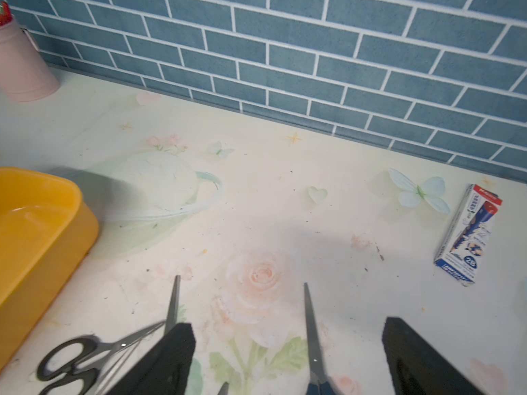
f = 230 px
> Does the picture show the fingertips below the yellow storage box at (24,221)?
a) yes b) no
a) yes
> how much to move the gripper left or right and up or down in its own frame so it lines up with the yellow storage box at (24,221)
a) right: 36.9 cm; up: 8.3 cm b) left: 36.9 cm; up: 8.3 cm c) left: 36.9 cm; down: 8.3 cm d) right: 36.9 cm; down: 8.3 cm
c) left: 36.9 cm; down: 8.3 cm
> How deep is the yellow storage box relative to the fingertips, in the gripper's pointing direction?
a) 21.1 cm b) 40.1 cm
a) 21.1 cm
